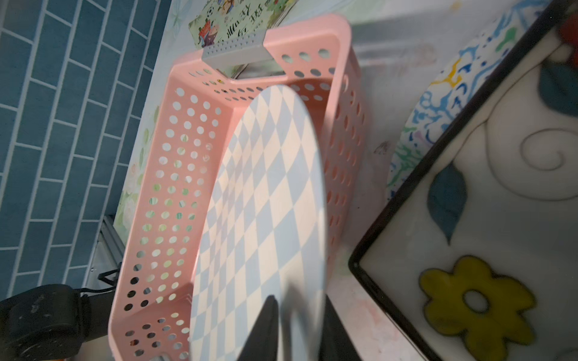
closer one (point (371, 322), point (334, 168)) - Point (334, 168)
closer one (point (61, 263), point (286, 201)) - Point (286, 201)
closer one (point (93, 164), point (400, 121)) - Point (400, 121)
depth reading for point (162, 142) - 23 centimetres
d(point (61, 263), point (162, 142)) - 56 centimetres
distance from point (400, 121) to point (286, 201) - 11 centimetres
